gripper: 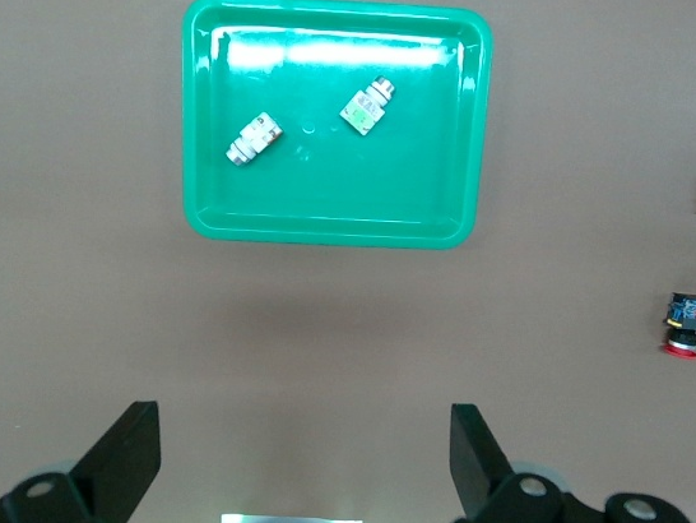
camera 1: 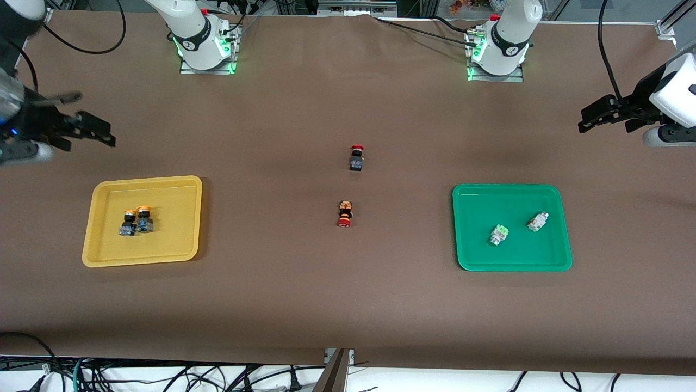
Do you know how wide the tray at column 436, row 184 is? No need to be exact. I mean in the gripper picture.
33 cm
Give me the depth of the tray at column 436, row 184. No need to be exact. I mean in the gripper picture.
59 cm
